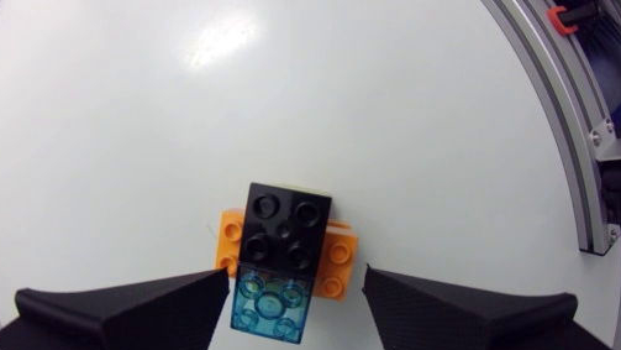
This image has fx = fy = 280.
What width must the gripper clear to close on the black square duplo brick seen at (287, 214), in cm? 3.1 cm
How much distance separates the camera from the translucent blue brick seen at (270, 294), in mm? 107 mm
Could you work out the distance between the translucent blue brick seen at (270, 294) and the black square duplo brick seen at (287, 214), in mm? 33 mm
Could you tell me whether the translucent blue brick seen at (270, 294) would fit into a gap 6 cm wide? yes
